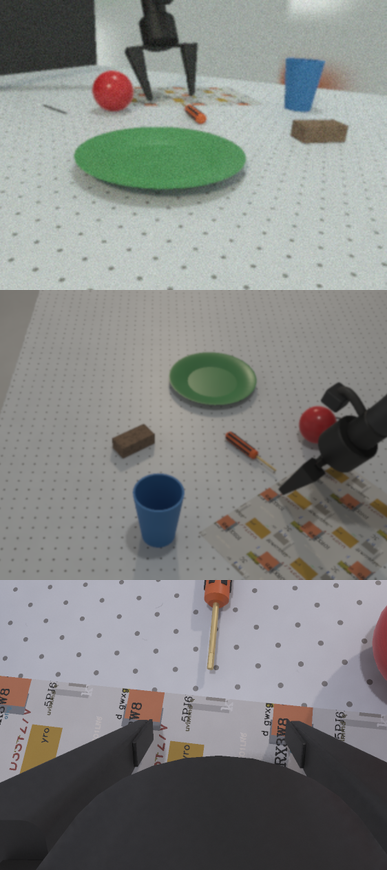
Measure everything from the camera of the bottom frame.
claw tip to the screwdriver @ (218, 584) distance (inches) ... 3.6
